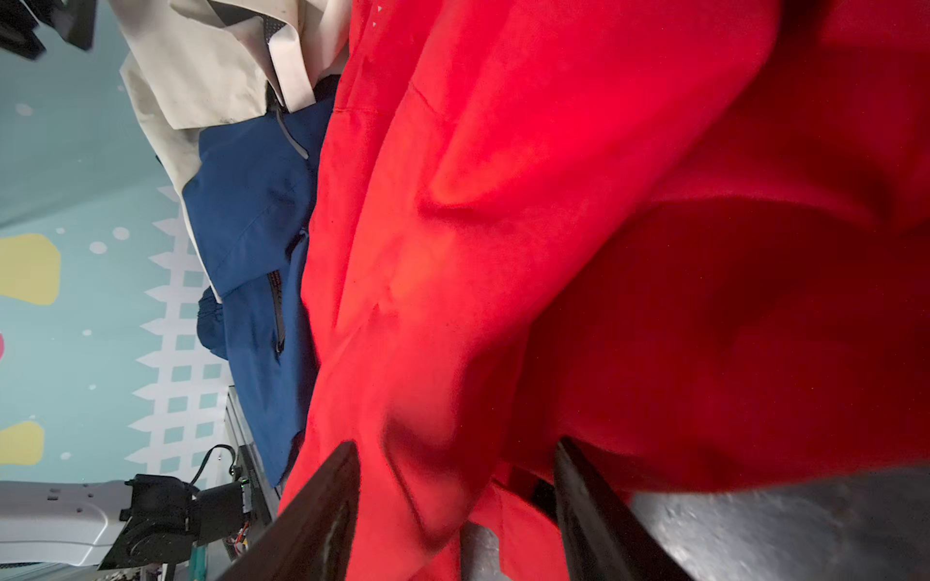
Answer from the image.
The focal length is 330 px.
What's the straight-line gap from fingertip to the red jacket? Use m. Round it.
0.09 metres
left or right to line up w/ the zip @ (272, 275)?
left
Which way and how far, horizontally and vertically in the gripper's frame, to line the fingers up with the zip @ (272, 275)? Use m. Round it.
0.22 metres left; 0.08 metres down
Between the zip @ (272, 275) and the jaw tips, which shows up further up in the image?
the zip @ (272, 275)
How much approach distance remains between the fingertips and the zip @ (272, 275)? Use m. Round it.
0.28 metres
